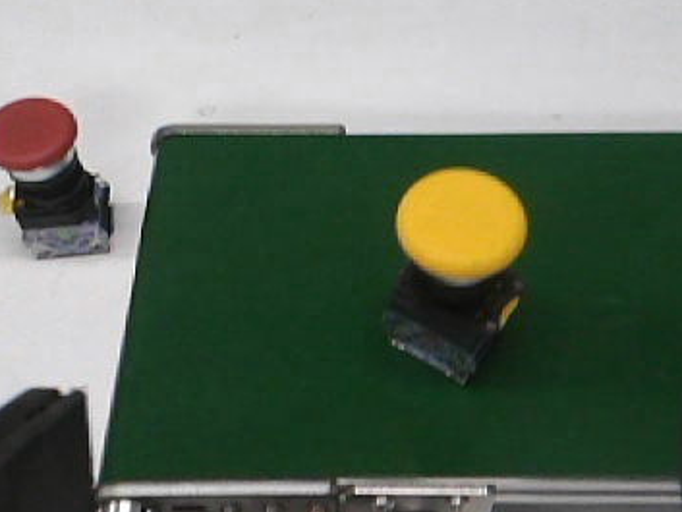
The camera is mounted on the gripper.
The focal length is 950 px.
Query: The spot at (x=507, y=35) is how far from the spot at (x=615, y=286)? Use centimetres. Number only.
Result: 21.2
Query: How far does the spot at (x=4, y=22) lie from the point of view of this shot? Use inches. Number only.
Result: 20.8
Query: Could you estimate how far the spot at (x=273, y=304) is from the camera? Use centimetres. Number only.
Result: 34.8
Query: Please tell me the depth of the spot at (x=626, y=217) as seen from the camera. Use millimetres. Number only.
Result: 363
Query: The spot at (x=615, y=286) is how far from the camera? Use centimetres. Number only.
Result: 34.7
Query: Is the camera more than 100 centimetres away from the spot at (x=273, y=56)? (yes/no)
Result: No
